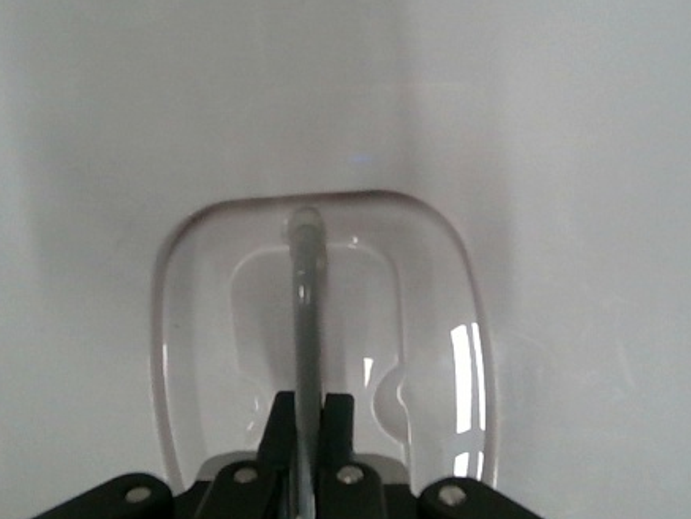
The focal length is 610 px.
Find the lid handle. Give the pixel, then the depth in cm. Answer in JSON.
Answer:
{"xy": [304, 291], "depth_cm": 16.6}

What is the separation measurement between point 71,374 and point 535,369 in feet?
0.431

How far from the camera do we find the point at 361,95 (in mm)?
155

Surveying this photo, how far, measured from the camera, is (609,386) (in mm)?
168

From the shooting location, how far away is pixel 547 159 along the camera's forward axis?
155 millimetres

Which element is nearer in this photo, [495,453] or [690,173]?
[690,173]

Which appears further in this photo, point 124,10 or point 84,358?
point 84,358

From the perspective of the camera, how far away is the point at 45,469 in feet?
0.619

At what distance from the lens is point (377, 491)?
11.8 centimetres

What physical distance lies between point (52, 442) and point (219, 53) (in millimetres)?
124

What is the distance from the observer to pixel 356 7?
0.491ft

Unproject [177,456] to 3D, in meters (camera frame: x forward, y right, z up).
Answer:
(0.188, -0.050, -0.059)

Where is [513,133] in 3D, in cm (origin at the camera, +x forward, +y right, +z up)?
(15.5, 4.3, 3.2)

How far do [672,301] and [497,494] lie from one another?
0.266ft

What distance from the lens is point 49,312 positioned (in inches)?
6.90

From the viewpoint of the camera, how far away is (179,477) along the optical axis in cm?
18.9

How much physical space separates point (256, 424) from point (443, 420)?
5.4 cm

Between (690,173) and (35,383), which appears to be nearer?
(690,173)
